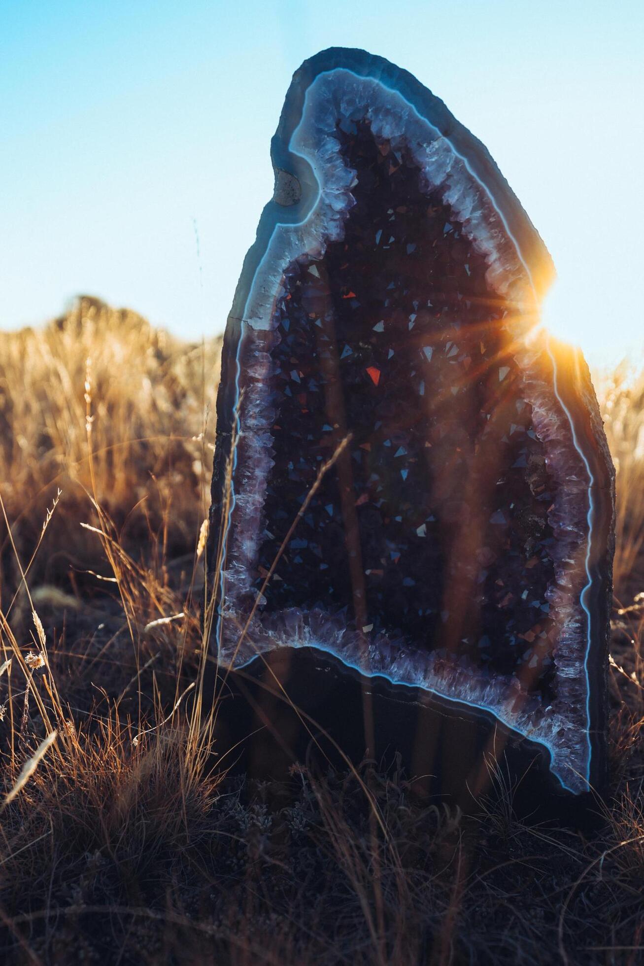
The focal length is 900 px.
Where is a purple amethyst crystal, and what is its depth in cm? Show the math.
Pixel: (418, 426)
Endpoints: (325, 55), (563, 785)
Size in the image = sqrt((563 - 325)**2 + (785 - 55)**2) = 768 px
Real size ~ 45.0 cm
Distance = focal length * real size / size in the image = 900 * 45.0 / 768 = 52.7 cm
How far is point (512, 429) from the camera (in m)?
0.52
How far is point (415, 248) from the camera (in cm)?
51.9
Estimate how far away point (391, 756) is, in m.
0.55
